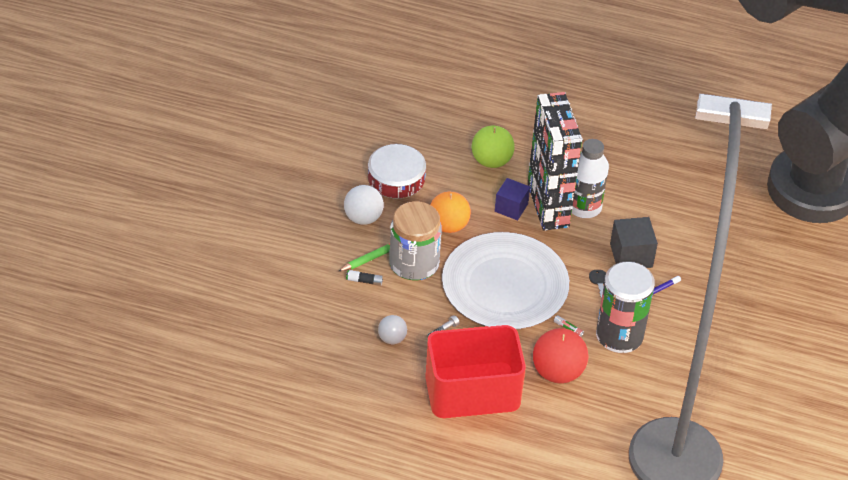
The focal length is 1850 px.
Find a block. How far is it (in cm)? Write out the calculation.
Pixel: (634, 241)
Opposite edges: (610, 242), (657, 242)
Size in the image = 657 − 610 = 47 px
Physical size ≈ 7.0 cm
Depth = focal length × physical size / size in the image = 1850 × 7.0 / 47 = 275.5 cm
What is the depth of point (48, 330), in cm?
251.5
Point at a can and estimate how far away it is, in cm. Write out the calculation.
Pixel: (625, 307)
Opposite edges: (601, 303), (648, 311)
Size in the image = √((648 − 601)² + (311 − 303)²) = 48 px
Physical size ≈ 6.2 cm
Depth = focal length × physical size / size in the image = 1850 × 6.2 / 48 = 239.0 cm
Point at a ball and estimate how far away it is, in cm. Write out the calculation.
Pixel: (363, 204)
Opposite edges: (363, 185), (363, 224)
Size in the image = 224 − 185 = 39 px
Physical size ≈ 5.6 cm
Depth = focal length × physical size / size in the image = 1850 × 5.6 / 39 = 265.6 cm
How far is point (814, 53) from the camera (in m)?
2.950
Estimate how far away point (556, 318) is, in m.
2.551
